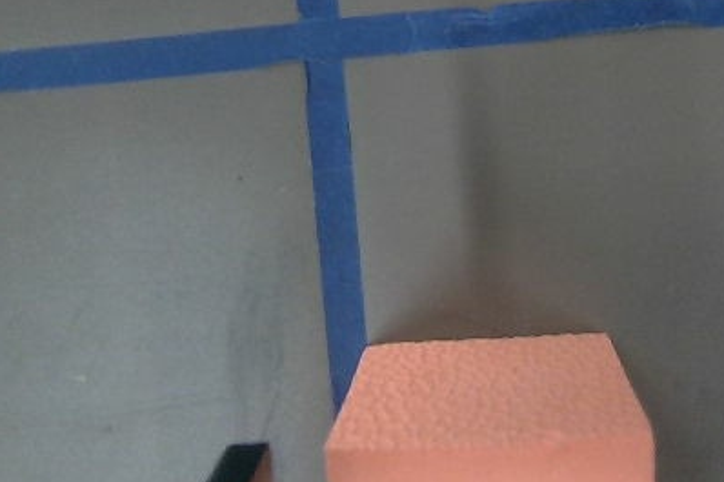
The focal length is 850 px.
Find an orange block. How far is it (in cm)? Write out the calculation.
Position in the image: (488, 461)
Edges: (328, 461), (652, 461)
Size in pixels = 652 - 328 = 324 px
Physical size ~ 5.9 cm
Depth = focal length * physical size / size in pixels = 850 * 5.9 / 324 = 15.5 cm
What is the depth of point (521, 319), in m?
0.208
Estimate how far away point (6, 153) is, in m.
0.210
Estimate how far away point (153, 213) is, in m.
0.210
